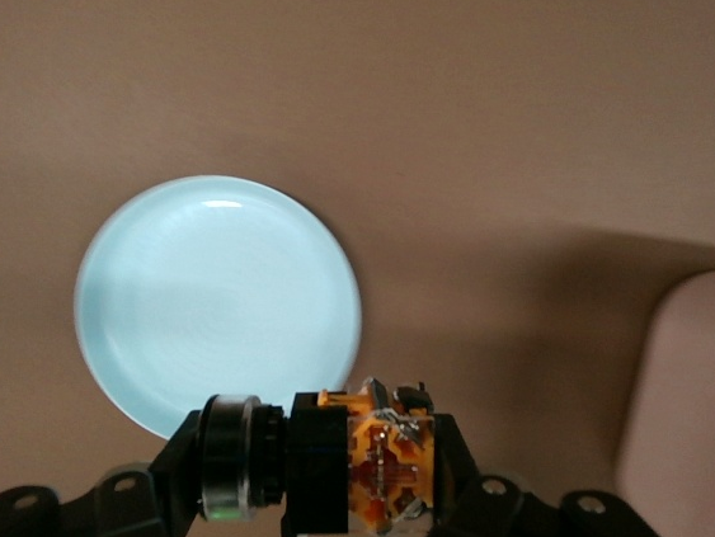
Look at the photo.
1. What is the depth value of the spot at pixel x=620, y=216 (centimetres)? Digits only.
35.1
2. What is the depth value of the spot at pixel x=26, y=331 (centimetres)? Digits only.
33.9
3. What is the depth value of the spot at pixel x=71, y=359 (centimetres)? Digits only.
34.4
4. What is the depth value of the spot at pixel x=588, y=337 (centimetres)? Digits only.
36.3
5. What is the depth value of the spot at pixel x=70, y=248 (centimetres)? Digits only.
33.3
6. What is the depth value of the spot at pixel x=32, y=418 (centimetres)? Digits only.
34.8
